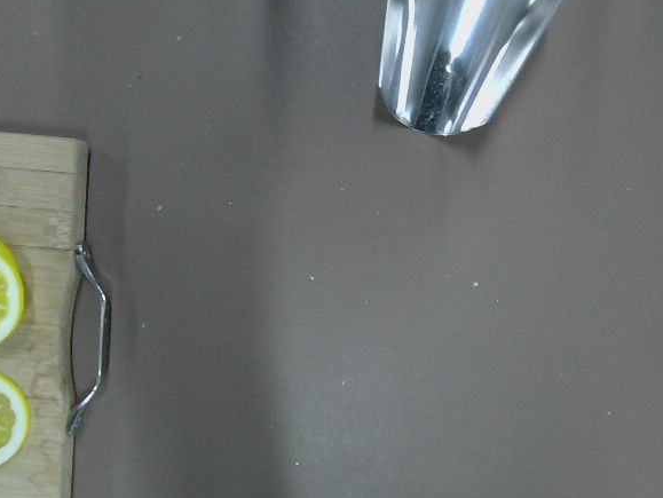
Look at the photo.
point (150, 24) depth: 12.7 inches
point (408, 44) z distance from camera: 11.9 inches
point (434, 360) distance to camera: 13.3 inches
